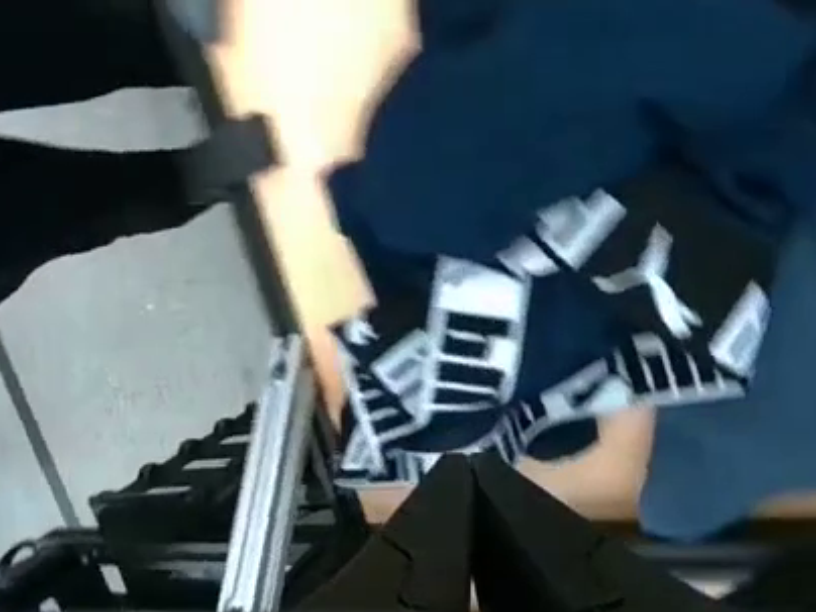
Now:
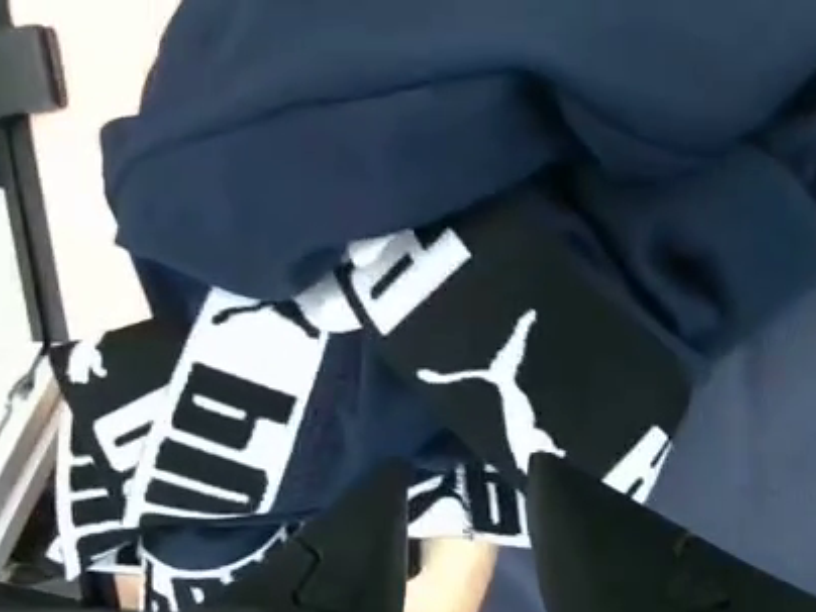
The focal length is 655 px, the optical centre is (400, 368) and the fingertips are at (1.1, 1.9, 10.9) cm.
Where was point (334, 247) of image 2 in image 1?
[518, 214]
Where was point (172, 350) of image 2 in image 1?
[419, 308]
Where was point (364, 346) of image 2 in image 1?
[560, 279]
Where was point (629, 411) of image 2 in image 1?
[733, 282]
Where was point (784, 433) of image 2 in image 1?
out of view
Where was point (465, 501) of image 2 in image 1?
[626, 379]
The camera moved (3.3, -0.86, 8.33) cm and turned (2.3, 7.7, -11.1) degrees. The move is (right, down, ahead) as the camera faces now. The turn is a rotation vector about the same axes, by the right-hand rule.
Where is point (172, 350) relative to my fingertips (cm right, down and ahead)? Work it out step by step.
Match in image 1: (419, 308)
Lens distortion: small
Without the rotation = (419, 308) rotated by (-2.3, -7.7, 11.1) degrees = (340, 330)
Disparity in x = 340 − 172 = 168 px
Pixels from centre = 340 − 400 = -60 px
Depth = (focal length × move right − pixels from centre × move ahead) / disparity = (655 × 3.3 − (-60) × 8.33) / 168 = (2161.5 − (-499.8)) / 168 = 2661.3 / 168 = 15.8 cm
Right of the camera = (x − centre x) × depth / focal length = (172 − 400) × 15.8 / 655 = -5.5 cm
Down from the camera = (y − centre y) × depth / focal length = (350 − 368) × 15.8 / 655 = -0.4 cm
Offset = (right, down, depth) − fingertips = (-5.5, -0.4, 15.8) − (1.1, 1.9, 10.9) = (-6.6, -2.3, 4.9) cm
Between the fingers? no
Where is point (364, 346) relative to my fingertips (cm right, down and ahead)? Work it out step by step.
Match in image 1: (560, 279)
Lens distortion: small
Without the rotation = (560, 279) rotated by (-2.3, -7.7, 11.1) degrees = (480, 331)
Disparity in x = 480 − 364 = 116 px
Pixels from centre = 480 − 400 = 80 px
Depth = (focal length × move right − pixels from centre × move ahead) / disparity = (655 × 3.3 − 80 × 8.33) / 116 = (2161.5 − 666.4) / 116 = 1495.1 / 116 = 12.9 cm
Right of the camera = (x − centre x) × depth / focal length = (364 − 400) × 12.9 / 655 = -0.7 cm
Down from the camera = (y − centre y) × depth / focal length = (346 − 368) × 12.9 / 655 = -0.4 cm
Offset = (right, down, depth) − fingertips = (-0.7, -0.4, 12.9) − (1.1, 1.9, 10.9) = (-1.8, -2.3, 2.0) cm
Between the fingers? no
